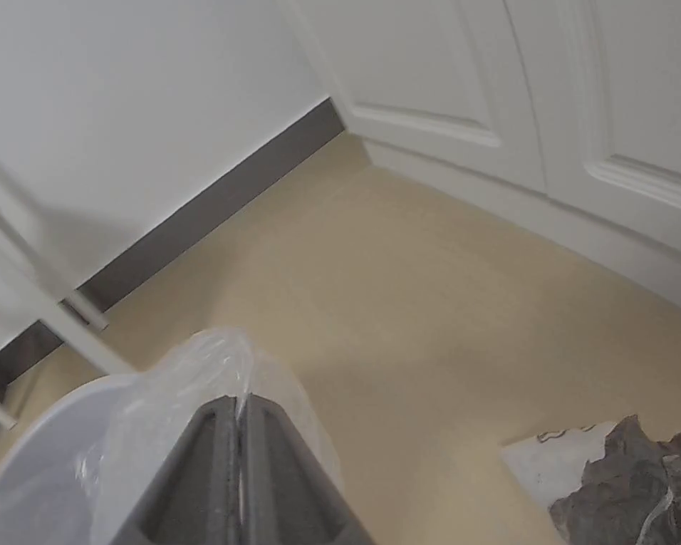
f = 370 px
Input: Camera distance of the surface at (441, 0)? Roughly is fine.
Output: 28 centimeters
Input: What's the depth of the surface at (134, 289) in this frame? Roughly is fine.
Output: 79 centimeters
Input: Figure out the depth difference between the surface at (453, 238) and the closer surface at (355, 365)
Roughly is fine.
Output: 7 centimeters
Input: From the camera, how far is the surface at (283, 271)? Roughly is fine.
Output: 62 centimeters
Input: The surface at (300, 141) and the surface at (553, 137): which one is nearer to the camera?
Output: the surface at (553, 137)
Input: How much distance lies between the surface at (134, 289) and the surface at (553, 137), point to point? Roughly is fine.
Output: 85 centimeters
